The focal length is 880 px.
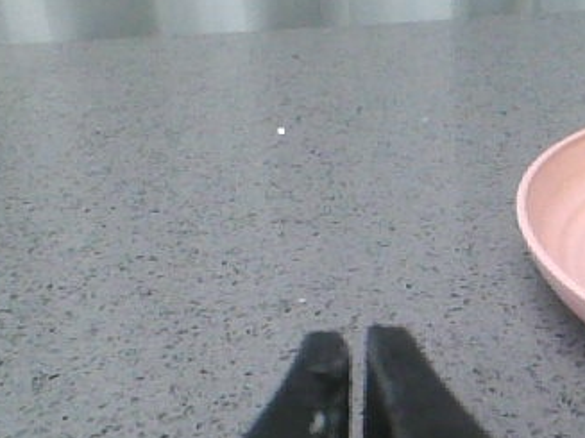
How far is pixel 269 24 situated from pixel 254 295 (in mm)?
376

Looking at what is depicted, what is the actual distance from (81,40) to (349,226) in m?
0.379

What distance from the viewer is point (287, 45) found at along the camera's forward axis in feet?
1.967

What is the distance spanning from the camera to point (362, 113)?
0.460m

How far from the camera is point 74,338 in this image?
0.950 feet

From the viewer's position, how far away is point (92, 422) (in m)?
0.250

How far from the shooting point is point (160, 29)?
0.661 meters

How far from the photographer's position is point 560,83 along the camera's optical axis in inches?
18.73

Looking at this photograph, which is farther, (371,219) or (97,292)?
(371,219)

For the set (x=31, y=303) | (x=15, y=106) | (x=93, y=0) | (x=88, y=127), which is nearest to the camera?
(x=31, y=303)

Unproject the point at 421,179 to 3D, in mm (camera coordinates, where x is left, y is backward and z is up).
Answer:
(-56, -378, 17)

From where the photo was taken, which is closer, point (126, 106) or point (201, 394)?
point (201, 394)

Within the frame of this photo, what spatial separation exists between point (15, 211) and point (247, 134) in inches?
4.71

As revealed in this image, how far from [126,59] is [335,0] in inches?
6.23

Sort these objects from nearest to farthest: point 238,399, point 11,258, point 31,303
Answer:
1. point 238,399
2. point 31,303
3. point 11,258

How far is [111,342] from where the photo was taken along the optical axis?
285mm

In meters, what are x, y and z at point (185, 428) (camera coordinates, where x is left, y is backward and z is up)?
(0.029, -0.244, -0.056)

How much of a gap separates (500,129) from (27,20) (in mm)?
380

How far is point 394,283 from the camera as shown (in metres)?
0.301

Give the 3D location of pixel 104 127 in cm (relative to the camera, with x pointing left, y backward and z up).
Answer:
(9.9, -47.5, 4.9)

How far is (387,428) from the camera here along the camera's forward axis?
87 millimetres

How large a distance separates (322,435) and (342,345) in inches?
1.02

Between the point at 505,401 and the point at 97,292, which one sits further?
the point at 97,292
